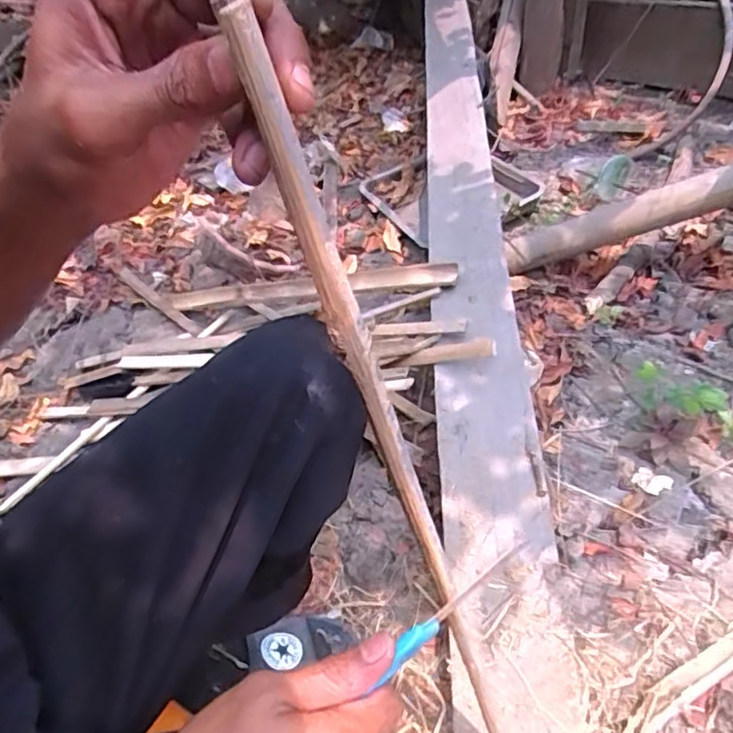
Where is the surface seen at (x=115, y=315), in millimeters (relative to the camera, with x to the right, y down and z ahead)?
(-516, -103, 1280)

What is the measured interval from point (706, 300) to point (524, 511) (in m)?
0.681

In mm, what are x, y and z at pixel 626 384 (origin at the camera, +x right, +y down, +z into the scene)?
(402, 28, 947)

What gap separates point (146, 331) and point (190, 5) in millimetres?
1076

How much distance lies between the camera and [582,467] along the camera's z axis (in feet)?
2.724

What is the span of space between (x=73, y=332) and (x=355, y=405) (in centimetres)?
103.6

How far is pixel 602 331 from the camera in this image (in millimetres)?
1051

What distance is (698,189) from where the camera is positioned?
100.1cm

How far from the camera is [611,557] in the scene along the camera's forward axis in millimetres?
703

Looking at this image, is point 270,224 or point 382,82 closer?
point 270,224

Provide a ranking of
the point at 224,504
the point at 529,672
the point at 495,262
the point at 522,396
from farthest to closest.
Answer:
the point at 495,262 → the point at 522,396 → the point at 529,672 → the point at 224,504

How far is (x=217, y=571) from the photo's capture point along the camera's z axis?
384mm

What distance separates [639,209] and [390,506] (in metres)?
0.673

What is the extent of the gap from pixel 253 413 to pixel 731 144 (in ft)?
4.462

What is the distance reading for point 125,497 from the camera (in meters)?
0.381

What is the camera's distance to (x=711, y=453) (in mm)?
814

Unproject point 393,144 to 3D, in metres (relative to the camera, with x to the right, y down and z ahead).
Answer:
(0.083, -0.673, 1.909)

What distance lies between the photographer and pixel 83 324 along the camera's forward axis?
127.0 cm

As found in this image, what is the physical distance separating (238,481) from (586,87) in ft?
6.399

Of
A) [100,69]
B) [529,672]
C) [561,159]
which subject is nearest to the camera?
[100,69]

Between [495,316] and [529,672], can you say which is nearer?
[529,672]

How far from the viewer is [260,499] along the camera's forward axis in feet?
1.274

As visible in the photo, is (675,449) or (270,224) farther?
(270,224)
